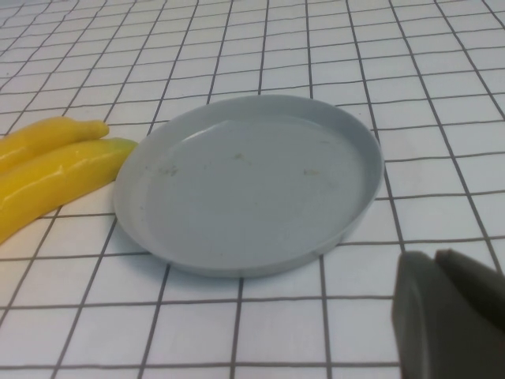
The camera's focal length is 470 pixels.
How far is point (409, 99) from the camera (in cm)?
39.9
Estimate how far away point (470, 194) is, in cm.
31.2
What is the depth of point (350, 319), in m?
0.255
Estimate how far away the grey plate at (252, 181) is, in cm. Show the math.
True size ≈ 18.3 cm
Edges: (113, 200), (383, 173)
Size in the image = √((383 - 113)² + (200 - 173)²) = 271 px
Depth = focal length × true size / size in the image = 470 × 18.3 / 271 = 31.7 cm
